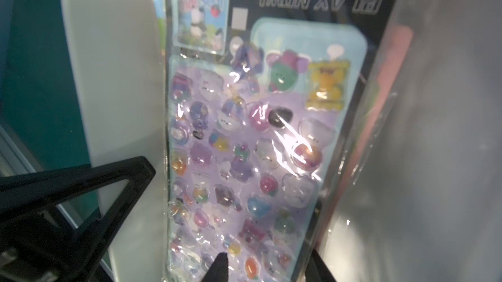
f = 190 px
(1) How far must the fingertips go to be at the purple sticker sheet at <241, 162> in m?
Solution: 0.053 metres.
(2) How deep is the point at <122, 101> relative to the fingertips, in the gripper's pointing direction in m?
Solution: 0.044 metres.
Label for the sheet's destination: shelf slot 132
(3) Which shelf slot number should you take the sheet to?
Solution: Shelf slot 132.
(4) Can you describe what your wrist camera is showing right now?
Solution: I see a pale purple sheet covered in small, shiny, colourful shapes, with a pale blue panel holding a yellow bear-shaped figure. Pale surfaces stand on either side of it, and there is a dark teal area at the left. Black gripper parts show at the lower left and along the bottom edge.
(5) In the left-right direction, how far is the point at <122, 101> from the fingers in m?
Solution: Left by 0.081 metres.
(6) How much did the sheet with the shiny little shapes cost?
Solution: I can't tell its price from the image.
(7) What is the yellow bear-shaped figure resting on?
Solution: The yellow bear-shaped figure is on a pale blue panel of the decorated sheet.
